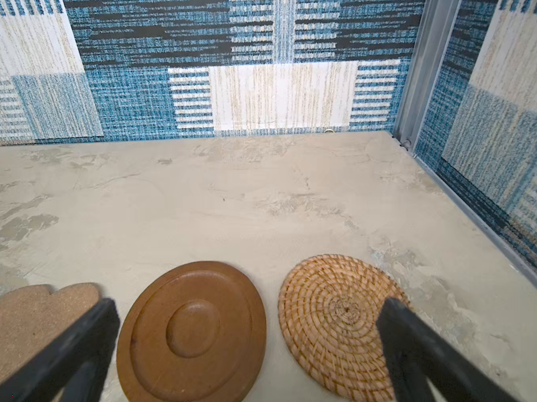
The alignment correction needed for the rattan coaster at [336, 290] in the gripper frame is 3.0 inches to the right and 4.2 inches down.
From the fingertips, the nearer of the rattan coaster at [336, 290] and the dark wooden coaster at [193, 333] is the dark wooden coaster.
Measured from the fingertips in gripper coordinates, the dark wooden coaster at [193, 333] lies 1.6 inches to the left, 4.4 inches down and 2.6 inches forward.
